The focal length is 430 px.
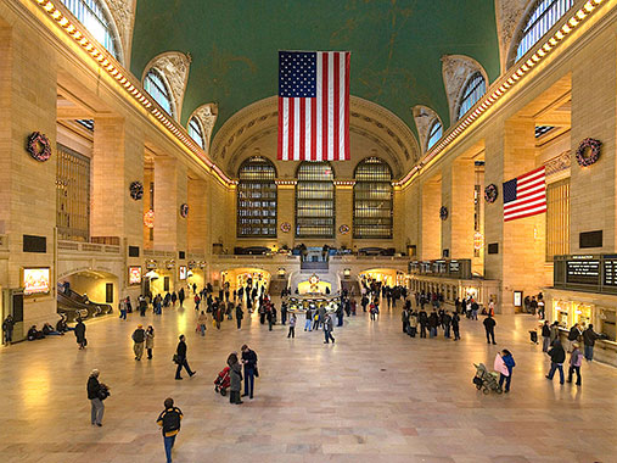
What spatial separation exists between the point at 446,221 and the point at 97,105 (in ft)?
79.4

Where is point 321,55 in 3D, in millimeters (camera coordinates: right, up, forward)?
(645, 8324, 20196)

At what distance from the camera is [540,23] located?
19284mm

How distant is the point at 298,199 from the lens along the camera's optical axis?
165 feet

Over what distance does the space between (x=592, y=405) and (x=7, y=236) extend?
1675cm

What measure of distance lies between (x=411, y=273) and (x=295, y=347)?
24.1 m

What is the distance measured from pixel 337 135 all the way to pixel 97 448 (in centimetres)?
1649

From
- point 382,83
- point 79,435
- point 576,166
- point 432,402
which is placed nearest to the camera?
point 79,435

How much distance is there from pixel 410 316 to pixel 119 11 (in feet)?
67.0

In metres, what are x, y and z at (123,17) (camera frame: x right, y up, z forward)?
(-9.48, 10.95, 22.05)

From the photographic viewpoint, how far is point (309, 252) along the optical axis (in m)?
47.5

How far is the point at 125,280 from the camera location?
22674mm

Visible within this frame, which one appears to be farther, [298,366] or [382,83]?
[382,83]

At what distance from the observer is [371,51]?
30.7 metres

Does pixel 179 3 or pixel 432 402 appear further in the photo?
pixel 179 3

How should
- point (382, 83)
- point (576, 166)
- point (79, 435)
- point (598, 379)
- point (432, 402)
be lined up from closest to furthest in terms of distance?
point (79, 435) → point (432, 402) → point (598, 379) → point (576, 166) → point (382, 83)

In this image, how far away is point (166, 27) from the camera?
2460 centimetres

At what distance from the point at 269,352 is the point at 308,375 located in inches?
108

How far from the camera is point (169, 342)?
14.1 metres

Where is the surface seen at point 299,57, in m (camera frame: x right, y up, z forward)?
(-0.39, 8.20, 20.20)

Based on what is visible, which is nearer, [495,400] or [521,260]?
[495,400]

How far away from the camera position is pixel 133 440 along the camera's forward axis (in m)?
6.57

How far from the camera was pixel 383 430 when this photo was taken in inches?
273
